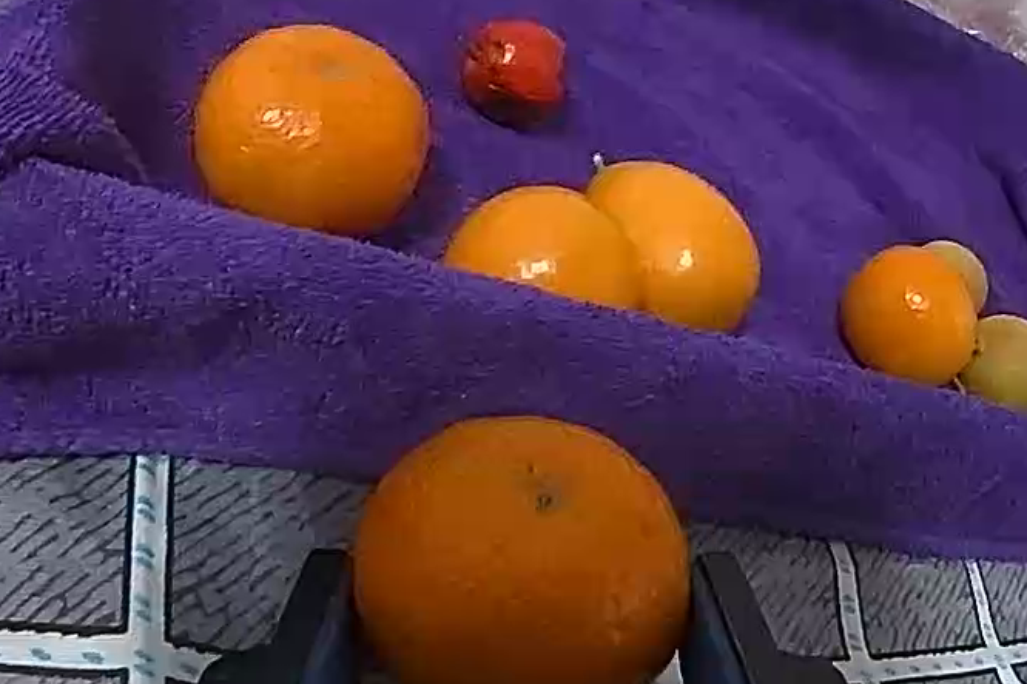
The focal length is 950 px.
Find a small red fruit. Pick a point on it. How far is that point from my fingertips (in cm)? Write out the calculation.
Where the fingertips would meet: pixel (520, 582), depth ≈ 13.1 cm
Small red fruit: pixel (515, 68), depth ≈ 20.1 cm
Forward = object depth − fingertip depth = 20.1 − 13.1 = 7.0 cm
Right of the fingertips ≈ -0.1 cm
Down from the fingertips ≈ -9.3 cm
Distance = √(forward² + right² + down²) = √(7.0² + (-0.1)² + (-9.3)²) = 11.6 cm
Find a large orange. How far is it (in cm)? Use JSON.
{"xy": [310, 125], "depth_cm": 14.7}
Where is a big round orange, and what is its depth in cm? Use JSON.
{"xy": [523, 576], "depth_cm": 10.1}
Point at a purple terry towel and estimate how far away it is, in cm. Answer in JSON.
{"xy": [76, 299], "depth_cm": 10.9}
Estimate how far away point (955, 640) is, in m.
0.179
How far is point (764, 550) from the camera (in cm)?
16.7
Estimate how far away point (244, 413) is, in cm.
12.8
